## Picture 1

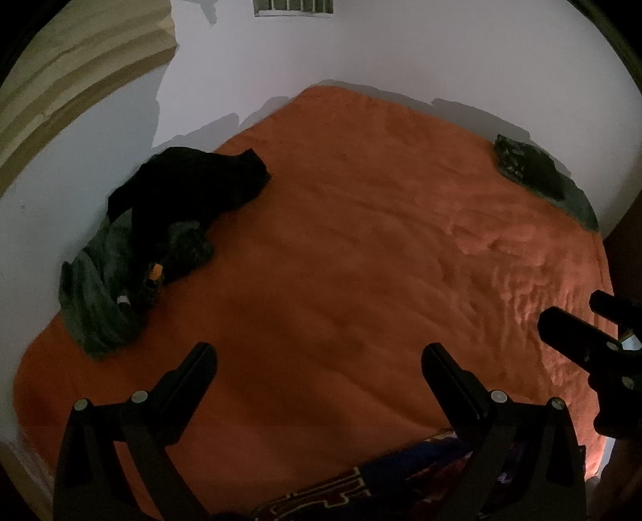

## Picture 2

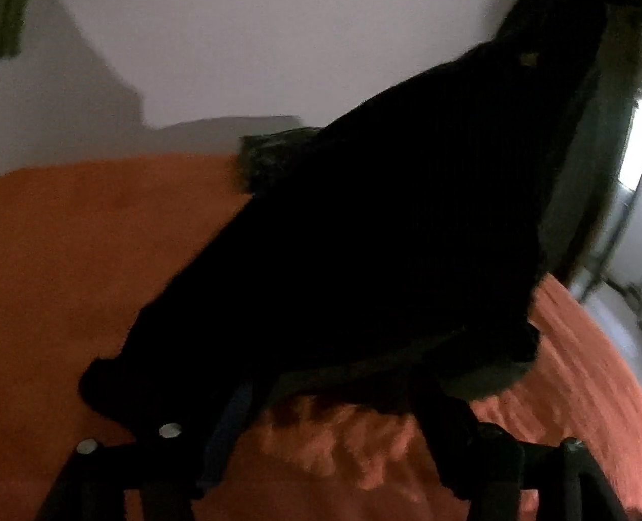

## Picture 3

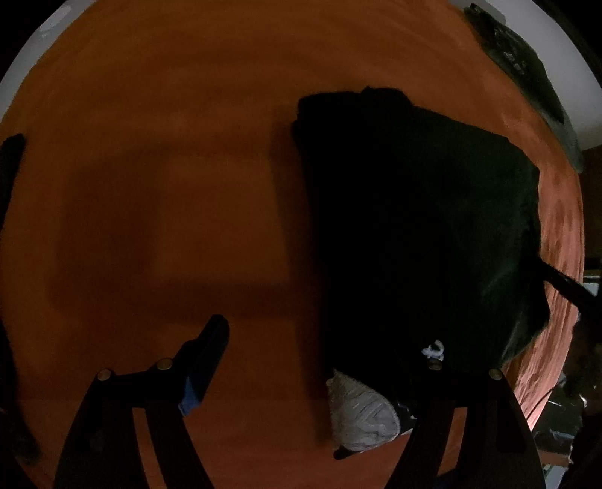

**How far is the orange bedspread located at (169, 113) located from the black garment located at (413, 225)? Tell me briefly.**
8.7 inches or so.

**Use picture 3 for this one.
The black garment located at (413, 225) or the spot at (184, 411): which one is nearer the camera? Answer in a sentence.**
The spot at (184, 411) is closer.

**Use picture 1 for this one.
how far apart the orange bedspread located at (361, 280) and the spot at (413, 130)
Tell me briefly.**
About 24.3 inches, straight-line.

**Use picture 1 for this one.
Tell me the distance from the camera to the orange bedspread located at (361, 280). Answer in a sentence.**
Its depth is about 16.3 inches.

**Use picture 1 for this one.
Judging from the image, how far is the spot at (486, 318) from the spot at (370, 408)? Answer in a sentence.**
The distance is about 10.4 inches.

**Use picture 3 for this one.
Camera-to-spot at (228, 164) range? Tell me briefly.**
Around 6.5 inches.

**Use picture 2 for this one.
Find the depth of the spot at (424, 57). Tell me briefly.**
Close to 32.8 inches.

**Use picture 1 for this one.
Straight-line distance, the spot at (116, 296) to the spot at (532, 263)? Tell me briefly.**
Estimated: 35.2 inches.

